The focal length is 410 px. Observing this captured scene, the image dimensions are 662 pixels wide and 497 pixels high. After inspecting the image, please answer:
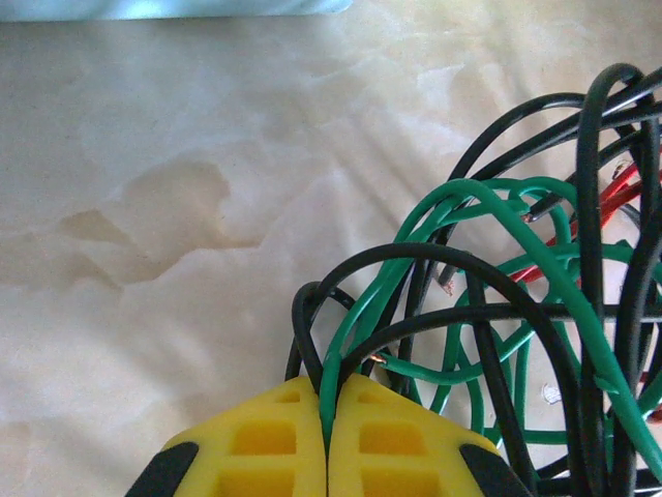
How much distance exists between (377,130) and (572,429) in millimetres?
91

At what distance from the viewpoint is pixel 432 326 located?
0.081 metres

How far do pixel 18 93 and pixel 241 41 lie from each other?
5.7cm

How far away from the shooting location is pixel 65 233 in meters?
0.094

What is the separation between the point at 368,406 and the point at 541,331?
3.4 centimetres

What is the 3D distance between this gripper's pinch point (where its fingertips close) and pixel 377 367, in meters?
0.021

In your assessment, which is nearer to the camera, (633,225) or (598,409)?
(598,409)

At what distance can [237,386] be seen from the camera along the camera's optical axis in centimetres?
10.1

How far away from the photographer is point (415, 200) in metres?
0.124

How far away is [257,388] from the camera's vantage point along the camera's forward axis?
10.2cm

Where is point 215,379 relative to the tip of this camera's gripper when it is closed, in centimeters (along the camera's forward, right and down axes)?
(0.6, -2.7, -0.3)

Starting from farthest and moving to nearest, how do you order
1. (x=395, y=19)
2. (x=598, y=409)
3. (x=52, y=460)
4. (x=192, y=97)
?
(x=395, y=19) → (x=192, y=97) → (x=52, y=460) → (x=598, y=409)

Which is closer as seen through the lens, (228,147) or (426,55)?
(228,147)

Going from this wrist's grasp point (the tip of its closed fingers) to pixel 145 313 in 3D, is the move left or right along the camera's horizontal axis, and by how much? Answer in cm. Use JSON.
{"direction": "left", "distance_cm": 4.4}

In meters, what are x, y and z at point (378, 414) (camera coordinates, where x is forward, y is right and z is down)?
(0.074, 0.010, 0.030)

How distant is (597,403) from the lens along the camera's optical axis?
2.61 inches

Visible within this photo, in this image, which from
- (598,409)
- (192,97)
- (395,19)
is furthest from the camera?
(395,19)

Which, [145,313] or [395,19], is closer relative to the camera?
[145,313]

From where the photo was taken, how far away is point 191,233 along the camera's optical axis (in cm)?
10.3

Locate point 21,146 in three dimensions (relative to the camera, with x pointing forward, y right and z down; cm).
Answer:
(9.4, -7.1, -2.5)

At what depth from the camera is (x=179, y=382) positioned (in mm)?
97

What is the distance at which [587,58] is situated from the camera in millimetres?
158

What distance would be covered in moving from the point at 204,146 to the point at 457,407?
102mm

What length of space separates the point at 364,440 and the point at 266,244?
0.183 feet

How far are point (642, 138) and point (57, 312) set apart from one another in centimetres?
14.1

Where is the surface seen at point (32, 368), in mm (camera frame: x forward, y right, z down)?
(88, -64, 25)

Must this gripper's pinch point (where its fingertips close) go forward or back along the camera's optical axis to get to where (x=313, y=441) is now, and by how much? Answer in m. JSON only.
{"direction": "back", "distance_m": 0.029}
